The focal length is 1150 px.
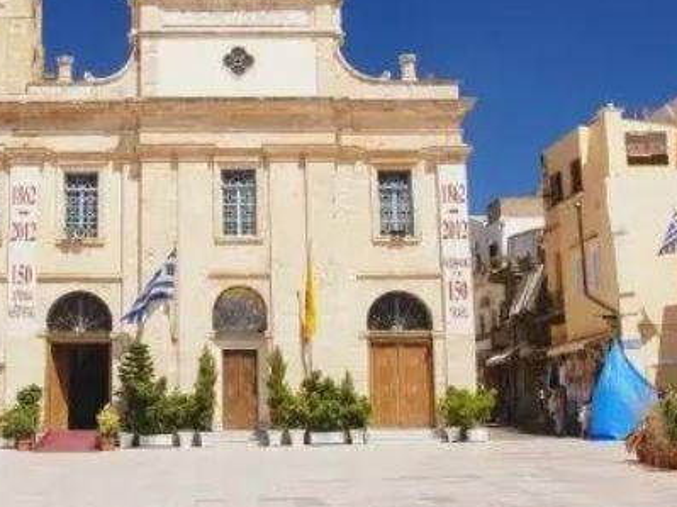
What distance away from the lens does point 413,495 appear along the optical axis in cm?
1562

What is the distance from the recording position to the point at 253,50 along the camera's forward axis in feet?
110

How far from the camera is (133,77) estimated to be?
33.4m

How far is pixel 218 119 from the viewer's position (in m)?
33.0

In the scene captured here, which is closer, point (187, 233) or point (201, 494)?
point (201, 494)

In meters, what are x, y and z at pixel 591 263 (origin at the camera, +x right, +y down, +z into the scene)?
(7.32, 0.25, 35.07)

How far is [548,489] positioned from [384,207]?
18316 millimetres

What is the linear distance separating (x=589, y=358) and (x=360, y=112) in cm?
996

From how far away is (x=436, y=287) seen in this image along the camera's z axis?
33.4m

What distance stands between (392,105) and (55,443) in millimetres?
13545

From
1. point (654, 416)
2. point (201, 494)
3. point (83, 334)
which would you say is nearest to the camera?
point (201, 494)

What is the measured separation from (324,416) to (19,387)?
8344 millimetres

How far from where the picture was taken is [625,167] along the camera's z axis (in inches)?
1345

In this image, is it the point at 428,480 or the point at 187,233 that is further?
the point at 187,233

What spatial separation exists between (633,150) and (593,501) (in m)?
22.8

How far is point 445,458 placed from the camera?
24.1 m

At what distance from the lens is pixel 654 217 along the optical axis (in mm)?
33358

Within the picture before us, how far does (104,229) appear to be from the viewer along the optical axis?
32.5 m

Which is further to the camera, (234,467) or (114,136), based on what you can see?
(114,136)

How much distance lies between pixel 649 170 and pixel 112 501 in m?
22.5

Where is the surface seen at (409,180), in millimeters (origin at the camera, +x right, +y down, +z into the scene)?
(2053, -2147, 34122)

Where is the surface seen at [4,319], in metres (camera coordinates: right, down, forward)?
(-9.26, 1.87, 31.41)

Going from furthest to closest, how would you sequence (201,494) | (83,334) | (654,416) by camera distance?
1. (83,334)
2. (654,416)
3. (201,494)
